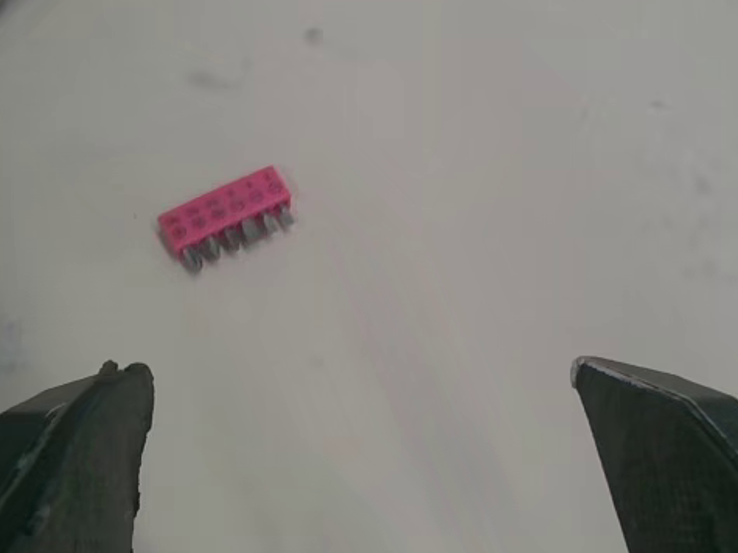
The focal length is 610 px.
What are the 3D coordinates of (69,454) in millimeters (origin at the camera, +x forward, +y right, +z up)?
(63, -33, -19)

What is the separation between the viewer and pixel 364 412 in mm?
191

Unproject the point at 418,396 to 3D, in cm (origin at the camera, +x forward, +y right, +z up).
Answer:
(19.5, 1.5, -3.9)

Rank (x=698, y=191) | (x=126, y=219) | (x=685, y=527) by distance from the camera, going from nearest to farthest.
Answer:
(x=685, y=527)
(x=126, y=219)
(x=698, y=191)

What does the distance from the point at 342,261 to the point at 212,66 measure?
9.8cm

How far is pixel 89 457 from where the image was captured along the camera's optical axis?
0.068 m

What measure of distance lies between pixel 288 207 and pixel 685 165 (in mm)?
161

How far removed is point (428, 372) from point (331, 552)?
0.063 m

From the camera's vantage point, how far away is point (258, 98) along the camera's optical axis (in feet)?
0.779

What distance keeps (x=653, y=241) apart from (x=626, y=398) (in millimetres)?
170

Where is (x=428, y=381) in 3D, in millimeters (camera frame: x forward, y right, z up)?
(198, 19, -34)

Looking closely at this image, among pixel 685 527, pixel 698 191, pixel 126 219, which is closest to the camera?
pixel 685 527

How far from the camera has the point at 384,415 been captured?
0.628 ft

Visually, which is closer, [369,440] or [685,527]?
[685,527]

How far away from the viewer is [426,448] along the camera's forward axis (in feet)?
0.614

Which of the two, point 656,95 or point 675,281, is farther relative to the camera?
point 656,95

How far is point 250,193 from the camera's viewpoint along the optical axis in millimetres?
210

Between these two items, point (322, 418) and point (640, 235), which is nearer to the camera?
point (322, 418)

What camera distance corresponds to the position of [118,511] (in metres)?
0.077

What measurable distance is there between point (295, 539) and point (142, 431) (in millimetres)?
96

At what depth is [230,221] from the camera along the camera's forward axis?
20.4 cm

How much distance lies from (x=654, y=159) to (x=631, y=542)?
0.204 m

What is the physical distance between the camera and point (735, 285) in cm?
23.5
